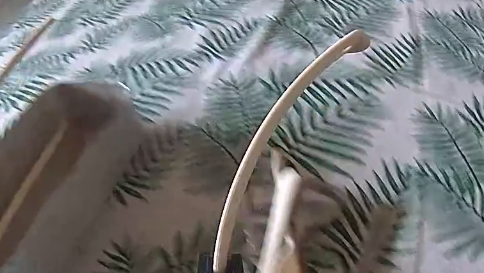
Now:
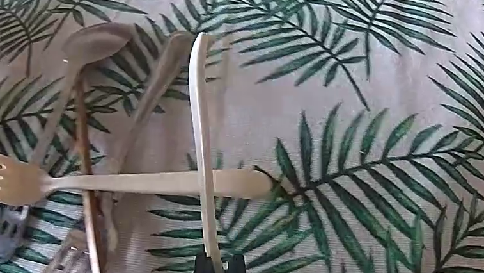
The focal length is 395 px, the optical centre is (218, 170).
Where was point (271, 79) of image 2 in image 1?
[452, 254]
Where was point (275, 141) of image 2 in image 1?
out of view
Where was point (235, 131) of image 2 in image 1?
out of view
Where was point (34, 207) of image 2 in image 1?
out of view
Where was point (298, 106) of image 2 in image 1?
out of view
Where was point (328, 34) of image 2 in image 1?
out of view
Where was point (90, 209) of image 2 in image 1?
out of view
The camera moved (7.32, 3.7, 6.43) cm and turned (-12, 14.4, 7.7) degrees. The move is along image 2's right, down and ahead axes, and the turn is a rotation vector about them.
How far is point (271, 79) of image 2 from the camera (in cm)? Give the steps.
Match in image 1: (452, 254)
Lens distortion: too large to triangulate
Depth ≈ 21.3 cm
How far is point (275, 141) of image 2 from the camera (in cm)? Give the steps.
Match in image 1: out of view, so can't triangulate
Depth ≈ 19.5 cm
